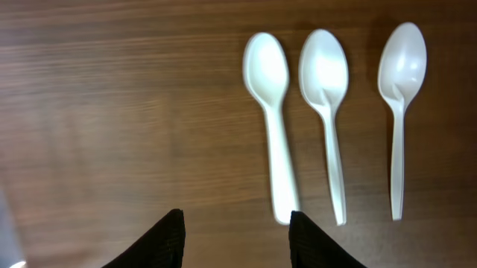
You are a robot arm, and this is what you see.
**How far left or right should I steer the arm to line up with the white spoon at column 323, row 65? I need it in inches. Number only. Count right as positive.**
2.6

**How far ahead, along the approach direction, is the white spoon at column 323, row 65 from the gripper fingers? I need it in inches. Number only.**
4.6

